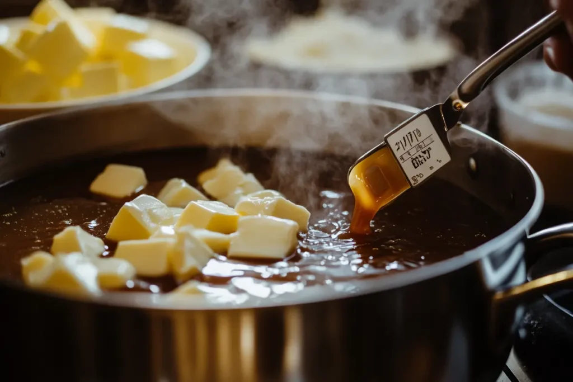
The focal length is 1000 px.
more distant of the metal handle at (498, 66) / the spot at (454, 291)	The metal handle at (498, 66).
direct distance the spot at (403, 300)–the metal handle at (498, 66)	14.9 cm.
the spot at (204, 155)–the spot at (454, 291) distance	26.4 cm.
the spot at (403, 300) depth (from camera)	40.5 cm.
